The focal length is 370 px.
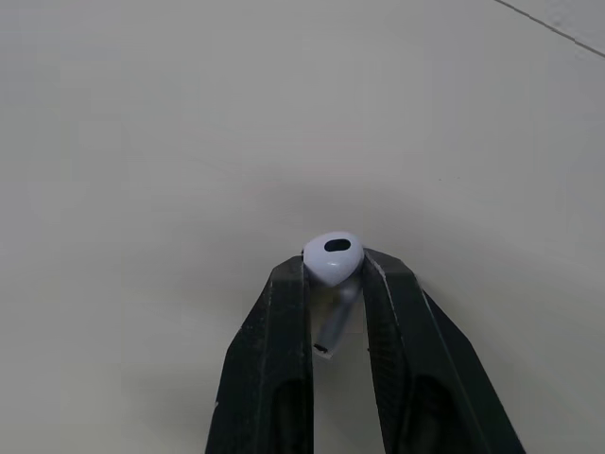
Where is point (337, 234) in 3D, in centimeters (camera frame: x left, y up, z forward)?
(-1.0, -0.2, 9.9)

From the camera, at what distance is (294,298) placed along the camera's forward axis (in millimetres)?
71

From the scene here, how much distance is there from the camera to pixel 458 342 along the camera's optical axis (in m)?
0.064

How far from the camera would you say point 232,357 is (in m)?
0.064

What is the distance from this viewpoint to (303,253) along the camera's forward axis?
9.4cm

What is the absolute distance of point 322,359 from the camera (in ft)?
0.326

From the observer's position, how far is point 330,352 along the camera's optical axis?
0.095 meters

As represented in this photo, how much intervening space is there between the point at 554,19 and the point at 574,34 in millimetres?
11

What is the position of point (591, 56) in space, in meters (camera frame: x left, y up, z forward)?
(-0.123, 0.073, 0.151)

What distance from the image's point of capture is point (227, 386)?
60mm

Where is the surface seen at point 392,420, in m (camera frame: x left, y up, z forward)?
(-0.016, -0.035, 0.065)

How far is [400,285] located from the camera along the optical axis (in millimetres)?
73

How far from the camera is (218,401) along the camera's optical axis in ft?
0.190
